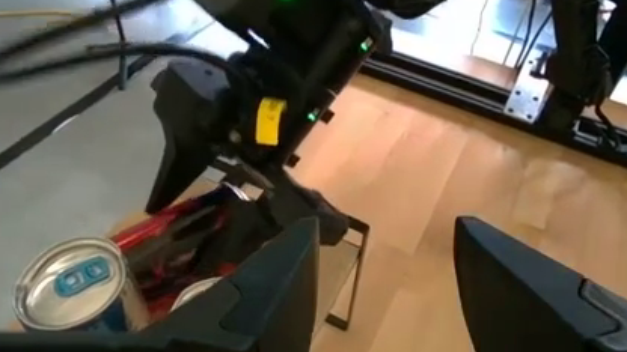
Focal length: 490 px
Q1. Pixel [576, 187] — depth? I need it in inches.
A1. Roughly 27.3 in.

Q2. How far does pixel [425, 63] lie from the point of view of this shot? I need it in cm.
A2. 86.7 cm from the camera.

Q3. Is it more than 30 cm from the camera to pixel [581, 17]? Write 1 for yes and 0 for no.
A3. 1

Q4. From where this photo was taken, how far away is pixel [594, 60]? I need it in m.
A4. Roughly 0.608 m.

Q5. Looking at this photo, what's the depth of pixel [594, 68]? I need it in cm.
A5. 62.0 cm or so.

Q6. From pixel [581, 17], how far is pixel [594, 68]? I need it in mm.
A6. Roughly 128 mm in a straight line.

